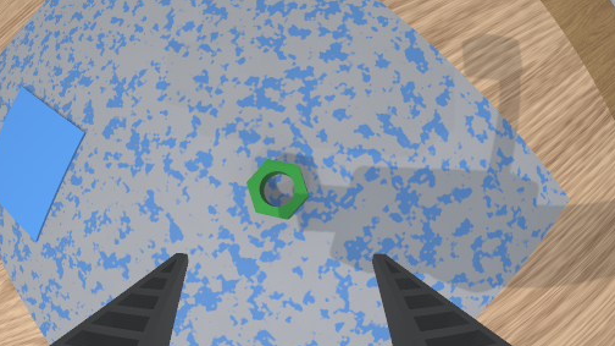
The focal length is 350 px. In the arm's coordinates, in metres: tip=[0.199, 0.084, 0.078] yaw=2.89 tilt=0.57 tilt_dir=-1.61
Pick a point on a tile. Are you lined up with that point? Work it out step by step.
Tile: at (31, 160)
Going straight down, the gripper lands at: (296, 242)
Error right in the picture ~ -0.219 m
Error up in the picture ~ 0.054 m
Picture right, in the arm's axes = (cos(yaw), sin(yaw)) = (cos(2.89), sin(2.89)) = (-0.969, 0.249)
Picture up, in the arm's axes = (-sin(yaw), cos(yaw)) = (-0.249, -0.969)
Move = error right * picture right + error up * picture up = -0.219 * (-0.969, 0.249) + 0.054 * (-0.249, -0.969) = (0.199, -0.107) m
Goal = tip + move = (0.199, 0.084) + (0.199, -0.107) = (0.398, -0.023) m
Distance to move = sqrt(0.199**2 + (-0.107)**2) = 0.226 m
Lined up (within 0.02 m)? 0.226 >= 0.02, so no
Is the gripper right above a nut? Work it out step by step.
Nut: at (260, 184)
Going straight down, the gripper lands at: (296, 242)
Error right in the picture ~ -0.019 m
Error up in the picture ~ 0.035 m
Picture right, in the arm's axes = (cos(yaw), sin(yaw)) = (cos(2.89), sin(2.89)) = (-0.969, 0.249)
Picture up, in the arm's axes = (-sin(yaw), cos(yaw)) = (-0.249, -0.969)
Move = error right * picture right + error up * picture up = -0.019 * (-0.969, 0.249) + 0.035 * (-0.249, -0.969) = (0.010, -0.039) m
Goal = tip + move = (0.199, 0.084) + (0.010, -0.039) = (0.209, 0.045) m
Distance to move = sqrt(0.010**2 + (-0.039)**2) = 0.040 m
Lined up (within 0.02 m)? 0.040 >= 0.02, so no
